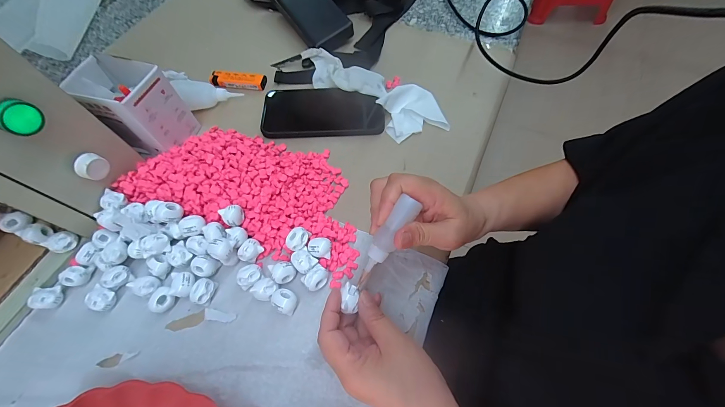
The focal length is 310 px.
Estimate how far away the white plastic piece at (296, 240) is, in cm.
32.3
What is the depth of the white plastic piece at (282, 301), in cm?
30.3
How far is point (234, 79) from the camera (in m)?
0.446
